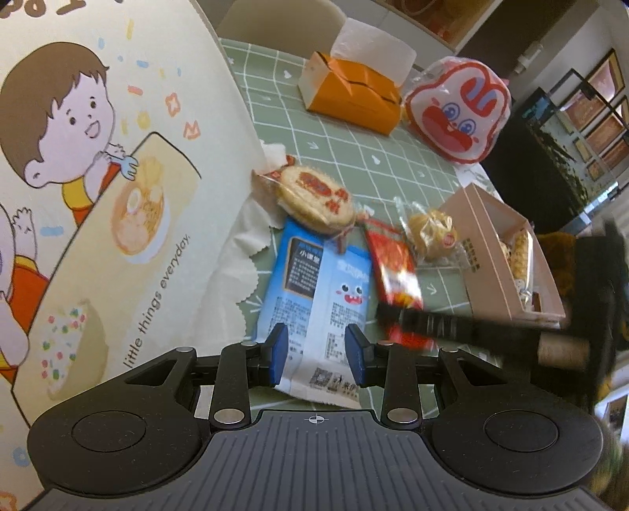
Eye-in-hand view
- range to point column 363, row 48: 342 mm
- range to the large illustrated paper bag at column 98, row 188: 88 mm
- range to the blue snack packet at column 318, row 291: 221 mm
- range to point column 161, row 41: 99 mm
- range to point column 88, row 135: 77 mm
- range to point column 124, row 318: 107 mm
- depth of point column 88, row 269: 87 mm
